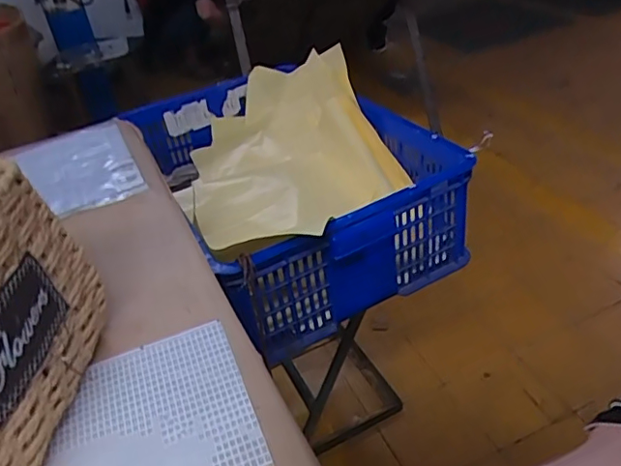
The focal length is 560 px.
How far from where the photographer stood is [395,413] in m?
1.271

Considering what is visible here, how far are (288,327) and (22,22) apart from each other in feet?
7.302

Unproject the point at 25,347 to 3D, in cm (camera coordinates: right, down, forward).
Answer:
(-18.5, 7.4, 36.2)

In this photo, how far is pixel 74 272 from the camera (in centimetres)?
43.8

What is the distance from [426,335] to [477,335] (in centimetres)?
13.2

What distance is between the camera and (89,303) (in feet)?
1.480

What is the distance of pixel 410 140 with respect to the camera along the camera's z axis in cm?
92.1

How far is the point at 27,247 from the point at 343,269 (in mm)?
437

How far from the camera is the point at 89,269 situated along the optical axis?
0.456 m

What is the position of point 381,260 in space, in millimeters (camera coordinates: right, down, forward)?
(101, 39, 793)

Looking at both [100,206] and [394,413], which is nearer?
[100,206]

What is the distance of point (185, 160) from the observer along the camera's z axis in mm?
1230

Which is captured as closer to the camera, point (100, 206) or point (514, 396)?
point (100, 206)

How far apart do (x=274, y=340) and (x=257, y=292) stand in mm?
96

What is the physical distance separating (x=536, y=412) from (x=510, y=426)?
2.86 inches

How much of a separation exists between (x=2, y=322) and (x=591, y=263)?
5.275ft

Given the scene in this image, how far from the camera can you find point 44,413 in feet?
1.249

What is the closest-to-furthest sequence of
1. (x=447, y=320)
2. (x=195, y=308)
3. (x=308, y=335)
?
(x=195, y=308) → (x=308, y=335) → (x=447, y=320)

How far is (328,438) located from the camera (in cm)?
123.2

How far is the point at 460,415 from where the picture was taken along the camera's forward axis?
1255mm

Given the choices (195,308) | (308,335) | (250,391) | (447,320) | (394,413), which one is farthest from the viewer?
(447,320)

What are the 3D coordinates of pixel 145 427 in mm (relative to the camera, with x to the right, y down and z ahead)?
(-123, 145, 415)

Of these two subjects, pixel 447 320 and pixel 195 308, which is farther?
pixel 447 320
